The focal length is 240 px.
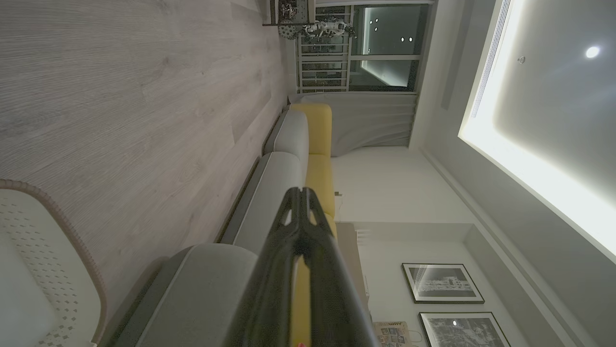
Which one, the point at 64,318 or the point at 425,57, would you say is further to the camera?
the point at 425,57

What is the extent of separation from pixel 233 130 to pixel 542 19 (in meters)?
3.35

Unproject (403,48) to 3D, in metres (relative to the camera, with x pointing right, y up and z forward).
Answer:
(1.629, 1.953, 3.873)

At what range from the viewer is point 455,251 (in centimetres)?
259.3

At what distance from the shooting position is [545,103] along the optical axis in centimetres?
229.8

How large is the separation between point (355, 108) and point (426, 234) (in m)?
2.19

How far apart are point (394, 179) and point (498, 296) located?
1721 millimetres

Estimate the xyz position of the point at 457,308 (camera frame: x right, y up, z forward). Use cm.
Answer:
(135.1, -128.0, 202.1)

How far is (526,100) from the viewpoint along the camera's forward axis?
2.53 metres

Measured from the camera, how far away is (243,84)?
1580 mm

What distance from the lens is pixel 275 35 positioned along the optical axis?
2.63 meters

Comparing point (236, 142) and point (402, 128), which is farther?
point (402, 128)

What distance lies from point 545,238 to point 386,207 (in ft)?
4.83

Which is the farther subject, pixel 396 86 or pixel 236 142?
pixel 396 86

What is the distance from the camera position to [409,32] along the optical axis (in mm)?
3767

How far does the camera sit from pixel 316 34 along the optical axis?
3.08 m

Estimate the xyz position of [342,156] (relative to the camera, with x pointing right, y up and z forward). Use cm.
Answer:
(60.9, 14.3, 394.0)

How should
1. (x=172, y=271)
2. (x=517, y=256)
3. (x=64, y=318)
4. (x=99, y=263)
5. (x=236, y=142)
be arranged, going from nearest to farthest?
(x=64, y=318) < (x=99, y=263) < (x=172, y=271) < (x=236, y=142) < (x=517, y=256)

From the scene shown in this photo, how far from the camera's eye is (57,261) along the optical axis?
13.42 inches

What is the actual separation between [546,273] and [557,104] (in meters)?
1.61

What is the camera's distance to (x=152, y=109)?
2.323ft

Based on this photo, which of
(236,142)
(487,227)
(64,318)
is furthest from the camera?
(487,227)

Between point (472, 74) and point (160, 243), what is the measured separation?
4.12 meters
